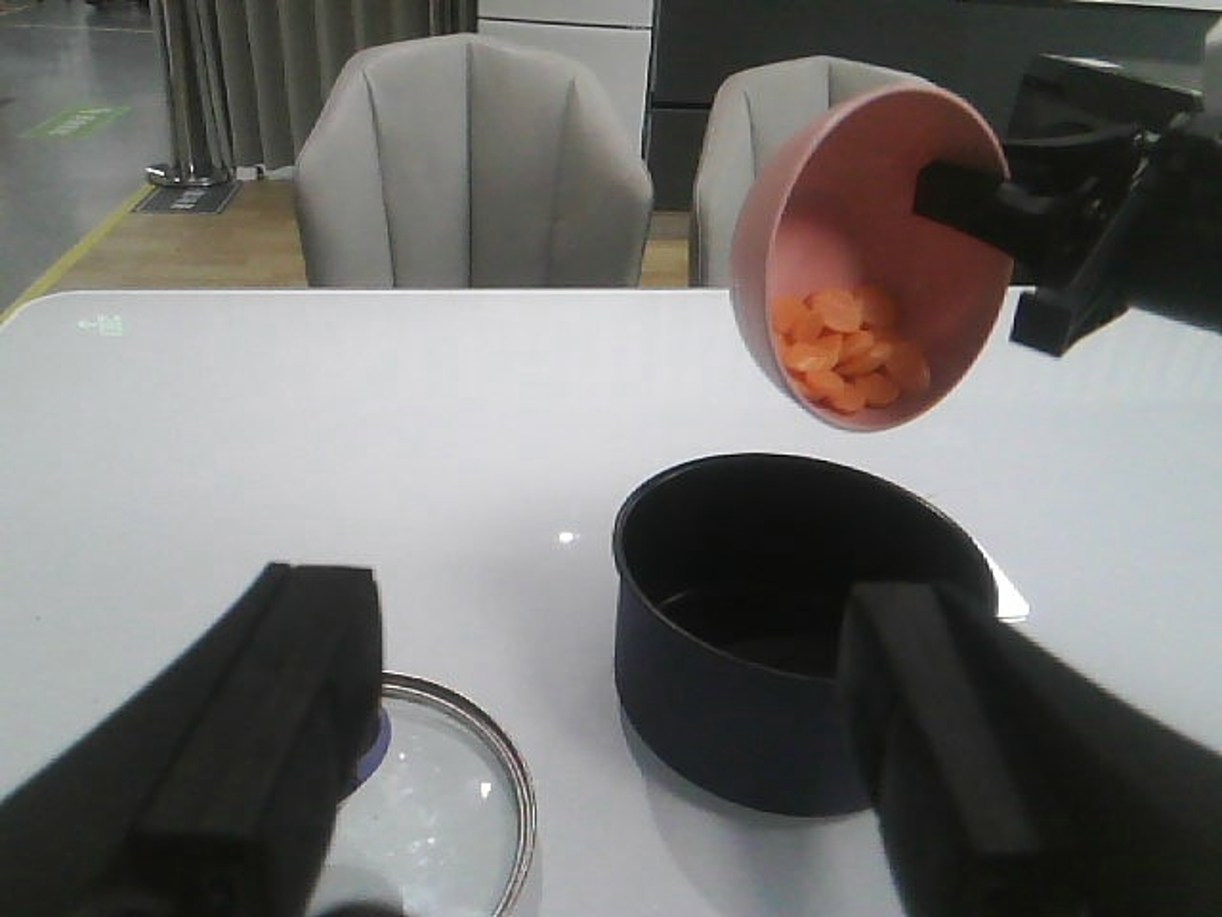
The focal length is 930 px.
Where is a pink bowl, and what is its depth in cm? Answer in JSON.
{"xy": [825, 220], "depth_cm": 40.2}
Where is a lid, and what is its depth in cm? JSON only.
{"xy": [434, 835], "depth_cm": 38.4}
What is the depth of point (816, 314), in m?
0.393
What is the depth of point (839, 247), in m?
0.408
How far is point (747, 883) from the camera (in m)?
0.370
